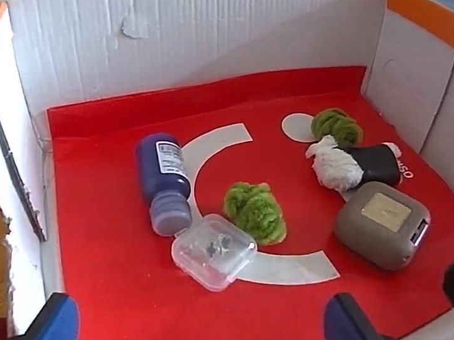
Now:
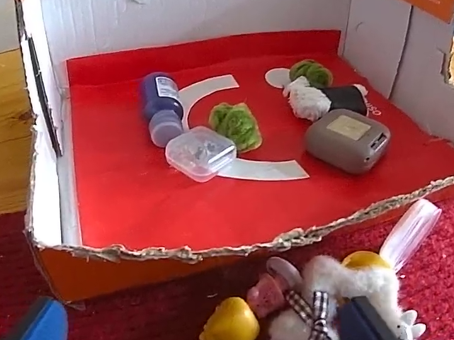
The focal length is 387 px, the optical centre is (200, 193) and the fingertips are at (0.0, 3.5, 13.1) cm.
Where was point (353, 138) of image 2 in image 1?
[392, 228]
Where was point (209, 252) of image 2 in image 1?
out of view
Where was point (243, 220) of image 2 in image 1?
out of view
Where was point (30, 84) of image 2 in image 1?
out of view
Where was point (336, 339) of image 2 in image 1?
out of view
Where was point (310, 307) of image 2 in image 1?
out of view
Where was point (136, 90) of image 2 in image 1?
[133, 151]
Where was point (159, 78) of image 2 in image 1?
[161, 143]
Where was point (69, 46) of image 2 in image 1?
[50, 92]
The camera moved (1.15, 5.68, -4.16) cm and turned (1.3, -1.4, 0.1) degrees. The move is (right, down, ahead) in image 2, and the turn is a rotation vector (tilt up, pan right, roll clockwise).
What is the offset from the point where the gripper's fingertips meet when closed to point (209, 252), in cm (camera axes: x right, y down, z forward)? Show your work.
Same point in image 1: out of view, so can't triangulate
Depth by eye ≈ 13.8 cm
Right of the camera = (x − centre x) × depth / focal length = (209 − 200) × 13.8 / 387 = 0.3 cm
Down from the camera = (y − centre y) × depth / focal length = (252 − 193) × 13.8 / 387 = 2.1 cm
Offset = (right, down, depth) − fingertips = (0.3, 2.1, 13.8) − (0.0, 3.5, 13.1) = (0.3, -1.4, 0.7) cm
Between the fingers? maybe
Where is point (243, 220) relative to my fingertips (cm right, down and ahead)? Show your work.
Same point in image 1: out of view, so can't triangulate
Depth by eye ≈ 20.0 cm
Right of the camera = (x − centre x) × depth / focal length = (243 − 200) × 20.0 / 387 = 2.2 cm
Down from the camera = (y − centre y) × depth / focal length = (220 − 193) × 20.0 / 387 = 1.4 cm
Offset = (right, down, depth) − fingertips = (2.2, 1.4, 20.0) − (0.0, 3.5, 13.1) = (2.2, -2.1, 6.9) cm
Between the fingers? no
